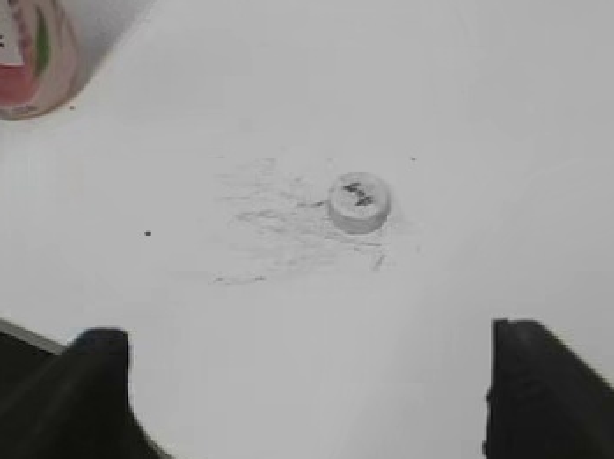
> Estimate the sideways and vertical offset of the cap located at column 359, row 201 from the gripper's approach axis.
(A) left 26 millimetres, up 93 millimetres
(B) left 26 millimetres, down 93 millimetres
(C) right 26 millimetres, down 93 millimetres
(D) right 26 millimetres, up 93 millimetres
C
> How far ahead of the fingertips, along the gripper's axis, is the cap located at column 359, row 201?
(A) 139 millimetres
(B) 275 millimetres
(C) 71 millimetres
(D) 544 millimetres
B
